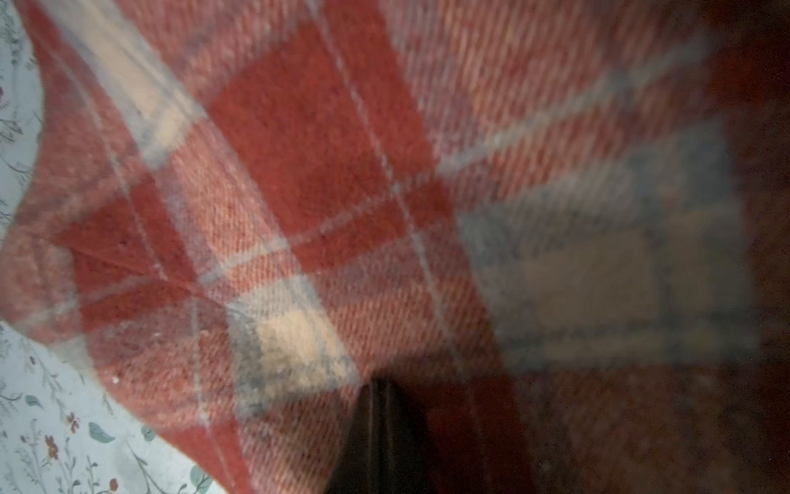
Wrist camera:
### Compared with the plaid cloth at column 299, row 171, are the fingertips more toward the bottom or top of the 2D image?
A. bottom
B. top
A

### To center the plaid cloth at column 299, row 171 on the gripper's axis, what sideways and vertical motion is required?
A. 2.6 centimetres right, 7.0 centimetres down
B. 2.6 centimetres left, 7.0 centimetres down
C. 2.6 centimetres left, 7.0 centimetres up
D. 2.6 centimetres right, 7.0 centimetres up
C

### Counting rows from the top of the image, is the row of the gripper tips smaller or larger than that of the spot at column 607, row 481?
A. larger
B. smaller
B

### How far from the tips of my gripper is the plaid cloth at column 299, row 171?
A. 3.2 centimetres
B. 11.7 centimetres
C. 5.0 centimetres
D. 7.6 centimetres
D

